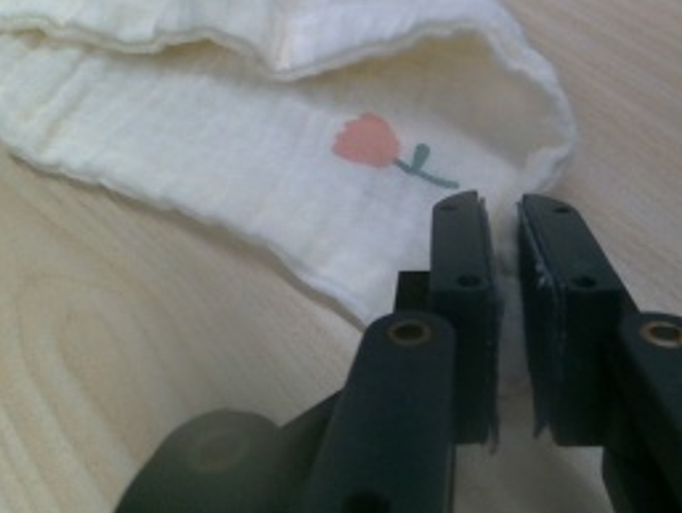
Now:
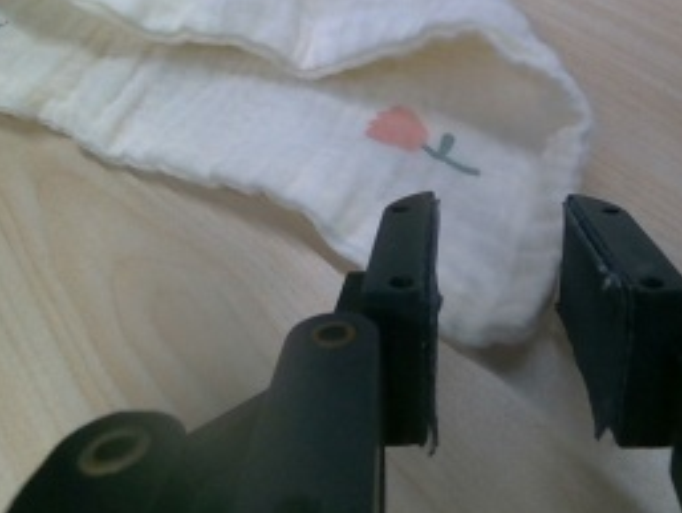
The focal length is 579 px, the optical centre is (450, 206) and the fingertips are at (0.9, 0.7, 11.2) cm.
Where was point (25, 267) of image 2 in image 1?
out of view
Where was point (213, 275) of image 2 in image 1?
[134, 299]
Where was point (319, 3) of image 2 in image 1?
out of view
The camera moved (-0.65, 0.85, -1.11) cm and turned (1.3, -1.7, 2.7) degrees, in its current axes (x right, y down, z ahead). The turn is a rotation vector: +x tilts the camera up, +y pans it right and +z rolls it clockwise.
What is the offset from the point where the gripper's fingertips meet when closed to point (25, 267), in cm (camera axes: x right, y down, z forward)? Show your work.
In image 1: out of view, so can't triangulate
Depth by eye ≈ 13.0 cm
Right of the camera ≈ -9.7 cm
Down from the camera ≈ 1.4 cm
From the fingertips = (right, down, depth) - fingertips = (-9.7, 1.4, 13.0) - (0.9, 0.7, 11.2) = (-10.6, 0.7, 1.8) cm
If I closed now, would that point be between the fingertips? no
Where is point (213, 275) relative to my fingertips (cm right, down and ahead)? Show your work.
In image 1: (134, 299)
Lens distortion: small
Corrected for the turn = (134, 299) rotated by (-1.3, 1.7, -2.7) degrees = (160, 325)
Disparity in x = 160 - 213 = -53 px
Pixels from centre = 160 - 450 = -290 px
Depth = (focal length · move right - pixels from centre · move ahead) / disparity = (579 · (-0.65) - (-290) · (-1.11)) / (-53) = (-376.35 - 321.9) / (-53) = -698.25 / (-53) = 13.2 cm
Right of the camera = (x - centre x) · depth / focal length = (213 - 450) · 13.2 / 579 = -5.4 cm
Down from the camera = (y - centre y) · depth / focal length = (275 - 206) · 13.2 / 579 = 1.6 cm
From the fingertips = (right, down, depth) - fingertips = (-5.4, 1.6, 13.2) - (0.9, 0.7, 11.2) = (-6.3, 0.9, 2.0) cm
If I closed now, would that point be between the fingertips? no
